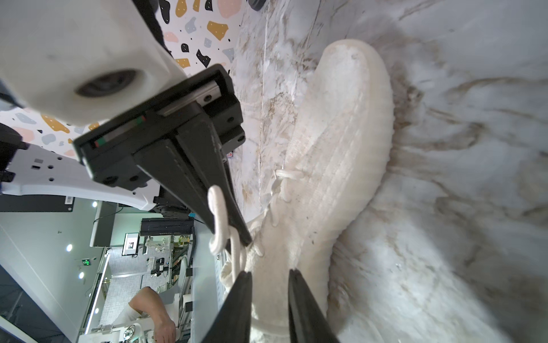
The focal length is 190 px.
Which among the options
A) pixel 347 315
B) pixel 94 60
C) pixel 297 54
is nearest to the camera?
pixel 94 60

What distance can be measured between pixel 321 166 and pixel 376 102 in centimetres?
4.7

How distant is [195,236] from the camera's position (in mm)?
795

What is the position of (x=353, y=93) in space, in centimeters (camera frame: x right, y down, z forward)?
(5.0, -4.3, 11.6)

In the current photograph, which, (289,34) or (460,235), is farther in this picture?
(289,34)

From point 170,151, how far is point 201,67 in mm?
569

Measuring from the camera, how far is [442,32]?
104mm

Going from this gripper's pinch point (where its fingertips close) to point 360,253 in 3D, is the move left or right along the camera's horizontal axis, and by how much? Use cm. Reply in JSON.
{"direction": "right", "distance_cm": 6.3}

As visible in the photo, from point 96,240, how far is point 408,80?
111.9 centimetres

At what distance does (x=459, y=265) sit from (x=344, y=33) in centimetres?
17.3

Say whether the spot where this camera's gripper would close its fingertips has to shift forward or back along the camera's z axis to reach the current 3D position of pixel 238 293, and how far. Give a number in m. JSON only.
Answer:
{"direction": "back", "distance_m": 0.019}

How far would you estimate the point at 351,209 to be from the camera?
126 millimetres

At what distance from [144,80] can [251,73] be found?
0.348m

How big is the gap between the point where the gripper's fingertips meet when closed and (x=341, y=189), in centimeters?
6.3

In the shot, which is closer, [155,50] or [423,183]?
[155,50]

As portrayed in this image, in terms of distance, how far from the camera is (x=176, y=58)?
1.807 feet

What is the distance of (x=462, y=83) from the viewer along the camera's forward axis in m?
0.095

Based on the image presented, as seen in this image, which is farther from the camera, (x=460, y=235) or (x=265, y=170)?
(x=265, y=170)

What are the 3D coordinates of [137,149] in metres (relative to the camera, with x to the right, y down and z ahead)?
(-0.073, -0.011, 0.106)

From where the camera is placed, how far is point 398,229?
114mm

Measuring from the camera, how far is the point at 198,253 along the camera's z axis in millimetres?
707

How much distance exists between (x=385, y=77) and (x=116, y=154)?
0.159 metres

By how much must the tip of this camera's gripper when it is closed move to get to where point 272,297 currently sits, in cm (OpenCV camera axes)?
(0.1, 2.7, 3.1)

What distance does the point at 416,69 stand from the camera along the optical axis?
0.114 metres

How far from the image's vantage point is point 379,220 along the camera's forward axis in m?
0.125

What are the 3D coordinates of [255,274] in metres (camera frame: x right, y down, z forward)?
(-0.010, 0.065, 0.128)

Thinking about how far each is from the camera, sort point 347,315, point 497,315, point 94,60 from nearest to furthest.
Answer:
point 94,60 < point 497,315 < point 347,315
